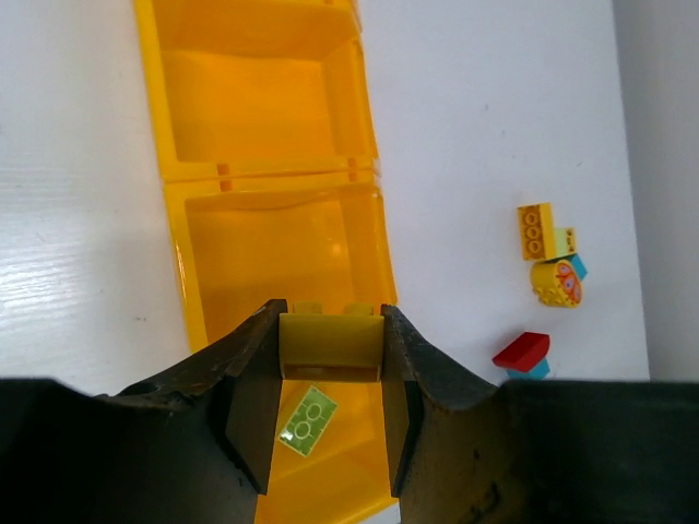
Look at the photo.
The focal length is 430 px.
Q: Tell me how far into the scene the yellow brick at (x=330, y=344) sits, measured from the camera.
A: The yellow brick at (x=330, y=344) sits about 5.1 inches away.
Q: Tell me how far into the scene the green brick at (x=307, y=419) sits, measured from the camera.
A: The green brick at (x=307, y=419) sits about 13.2 inches away.
Q: Tell me how far into the scene the spot at pixel (x=71, y=249) sits, measured from the camera.
A: The spot at pixel (x=71, y=249) sits about 10.9 inches away.
Q: Tell me how far into the scene the spot at pixel (x=250, y=485) sits, measured from the camera.
A: The spot at pixel (x=250, y=485) sits about 3.9 inches away.
Q: Tell me how far into the scene the spot at pixel (x=175, y=192) sits, measured from the camera.
A: The spot at pixel (x=175, y=192) sits about 9.4 inches away.
